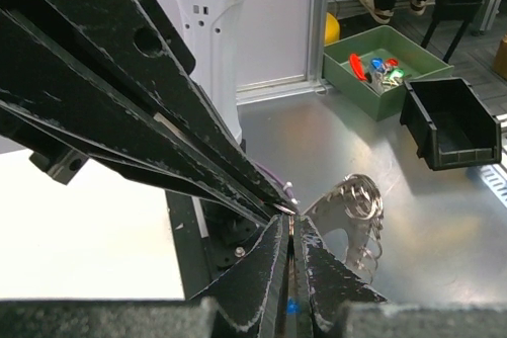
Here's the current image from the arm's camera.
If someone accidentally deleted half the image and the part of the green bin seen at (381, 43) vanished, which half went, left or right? right
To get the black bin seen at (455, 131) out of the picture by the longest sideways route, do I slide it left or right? left
